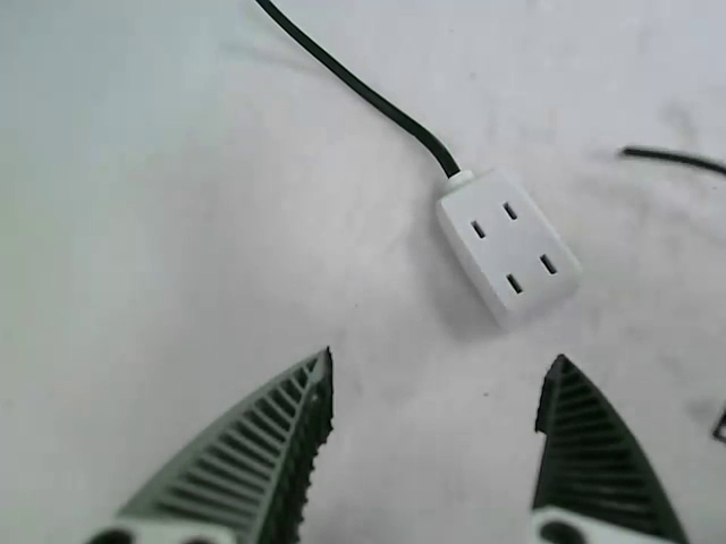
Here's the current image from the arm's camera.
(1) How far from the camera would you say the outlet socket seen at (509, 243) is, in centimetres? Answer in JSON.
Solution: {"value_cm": 16.9}
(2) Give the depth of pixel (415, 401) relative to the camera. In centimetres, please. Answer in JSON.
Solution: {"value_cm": 17.4}
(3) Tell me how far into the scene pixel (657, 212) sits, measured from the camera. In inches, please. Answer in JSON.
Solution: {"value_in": 7.0}
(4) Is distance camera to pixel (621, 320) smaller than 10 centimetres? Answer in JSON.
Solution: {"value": false}
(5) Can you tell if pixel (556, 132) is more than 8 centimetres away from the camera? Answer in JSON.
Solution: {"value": true}
